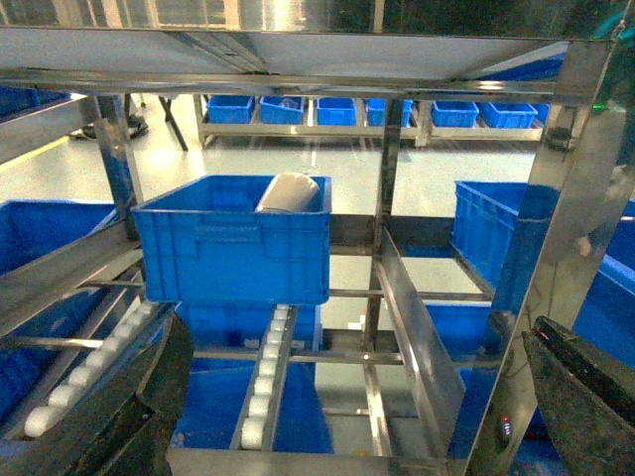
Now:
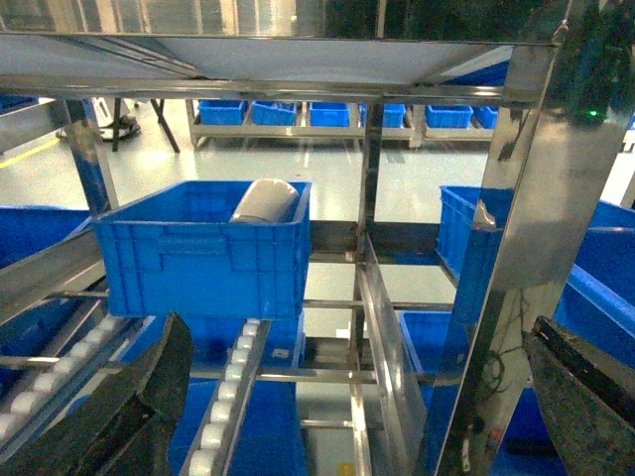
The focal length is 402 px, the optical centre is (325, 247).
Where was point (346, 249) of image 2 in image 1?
[362, 242]
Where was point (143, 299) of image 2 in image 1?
[179, 285]
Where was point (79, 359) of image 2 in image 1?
[123, 339]
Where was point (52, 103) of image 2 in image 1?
[84, 99]
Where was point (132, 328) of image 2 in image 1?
[166, 314]
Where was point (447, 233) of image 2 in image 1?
[463, 226]
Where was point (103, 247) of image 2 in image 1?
[143, 235]
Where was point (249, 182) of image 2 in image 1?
[270, 177]
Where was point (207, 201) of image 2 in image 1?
[229, 195]
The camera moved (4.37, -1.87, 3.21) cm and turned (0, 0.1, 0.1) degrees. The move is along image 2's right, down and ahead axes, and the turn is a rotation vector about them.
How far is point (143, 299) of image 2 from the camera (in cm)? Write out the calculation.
Match in image 1: (179, 285)
Lens distortion: small
With the camera's turn undone = (179, 285) rotated by (0, -0.1, -0.1) degrees = (178, 285)
Disparity in x = 178 - 143 = 35 px
Pixels from centre = 178 - 325 = -147 px
Depth = (focal length * move right - pixels from centre * move ahead) / disparity = (402 * 4.37 - (-147) * 3.21) / 35 = (1756.74 - (-471.87)) / 35 = 2228.61 / 35 = 63.7 cm
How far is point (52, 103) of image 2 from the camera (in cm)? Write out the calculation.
Match in image 1: (84, 99)
Lens distortion: small
With the camera's turn undone = (84, 99) rotated by (0, -0.1, -0.1) degrees = (83, 99)
Disparity in x = 83 - 52 = 31 px
Pixels from centre = 83 - 325 = -242 px
Depth = (focal length * move right - pixels from centre * move ahead) / disparity = (402 * 4.37 - (-242) * 3.21) / 31 = (1756.74 - (-776.82)) / 31 = 2533.56 / 31 = 81.7 cm
